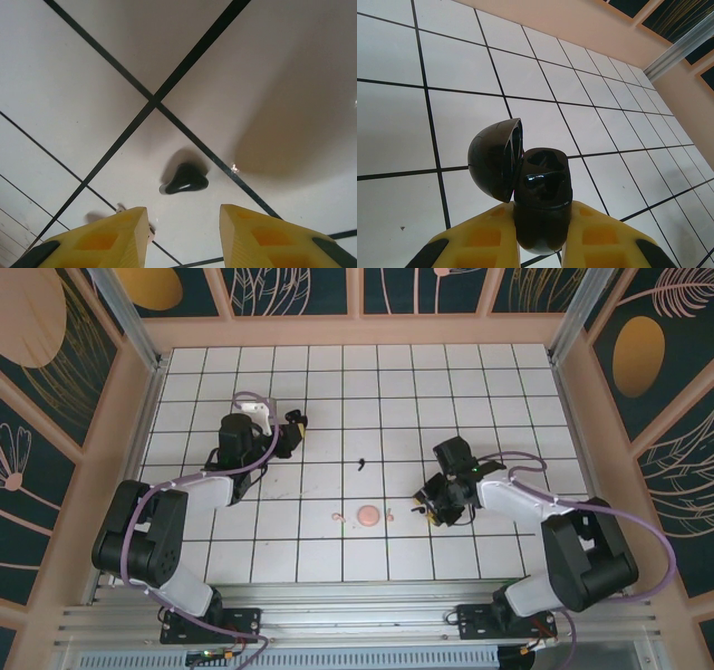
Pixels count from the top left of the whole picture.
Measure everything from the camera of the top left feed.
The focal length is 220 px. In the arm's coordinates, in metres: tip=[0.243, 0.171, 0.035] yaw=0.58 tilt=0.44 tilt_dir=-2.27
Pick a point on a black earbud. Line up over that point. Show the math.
Black earbud: pixel (185, 178)
Going straight down, the gripper lands at: (196, 192)
Error right in the picture: about -0.006 m
Error up in the picture: about 0.006 m
Picture right, in the arm's axes = (cos(yaw), sin(yaw)) = (cos(0.58), sin(0.58)) = (0.836, 0.548)
Picture up, in the arm's axes = (-sin(yaw), cos(yaw)) = (-0.548, 0.836)
Move = error right * picture right + error up * picture up = -0.006 * (0.836, 0.548) + 0.006 * (-0.548, 0.836) = (-0.008, 0.002) m
New position = tip + move = (0.243, 0.171) + (-0.008, 0.002) = (0.235, 0.173) m
Length of the move = sqrt((-0.008)^2 + 0.002^2) = 0.008 m
Lined up already (within 0.02 m)? 0.008 < 0.02, so yes
